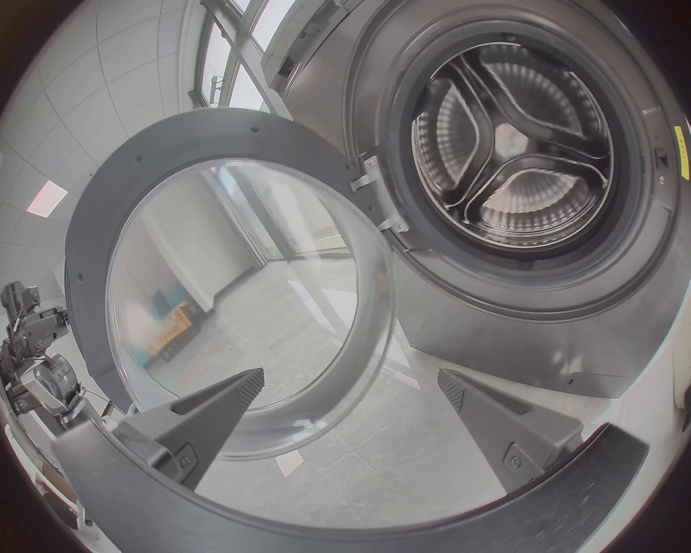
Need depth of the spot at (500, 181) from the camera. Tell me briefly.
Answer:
Close to 13.6 inches.
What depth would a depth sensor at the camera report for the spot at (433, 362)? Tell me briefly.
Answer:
Maybe 19.0 inches.
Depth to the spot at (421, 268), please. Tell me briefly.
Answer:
About 12.9 inches.
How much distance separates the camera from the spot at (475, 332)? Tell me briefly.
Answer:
Its depth is about 12.5 inches.
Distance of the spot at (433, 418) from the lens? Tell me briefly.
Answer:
It's 14.1 inches away.
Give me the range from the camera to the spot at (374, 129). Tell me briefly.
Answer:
The spot at (374, 129) sits about 8.7 inches away.
